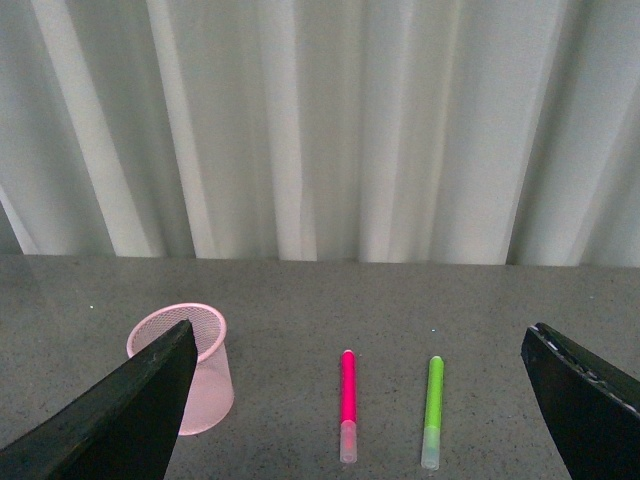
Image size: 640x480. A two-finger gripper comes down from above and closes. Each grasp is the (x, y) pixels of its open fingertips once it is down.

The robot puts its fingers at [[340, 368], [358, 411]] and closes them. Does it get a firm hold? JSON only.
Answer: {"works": false, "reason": "too_narrow"}

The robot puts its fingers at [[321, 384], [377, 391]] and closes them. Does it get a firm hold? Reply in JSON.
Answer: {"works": true}

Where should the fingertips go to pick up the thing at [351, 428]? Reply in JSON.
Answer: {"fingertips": [[331, 401], [365, 402]]}

